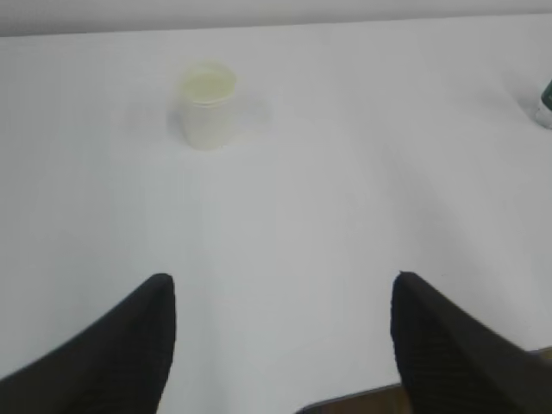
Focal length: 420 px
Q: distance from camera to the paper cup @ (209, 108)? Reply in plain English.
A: Roughly 18.4 inches.
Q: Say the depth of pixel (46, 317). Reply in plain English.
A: The camera is 15.2 inches from pixel (46, 317).
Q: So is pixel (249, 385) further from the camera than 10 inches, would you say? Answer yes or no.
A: Yes
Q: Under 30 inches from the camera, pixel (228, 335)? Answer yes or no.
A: Yes
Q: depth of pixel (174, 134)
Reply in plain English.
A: 21.3 inches, roughly.
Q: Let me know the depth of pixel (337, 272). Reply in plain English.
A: 17.3 inches, roughly.
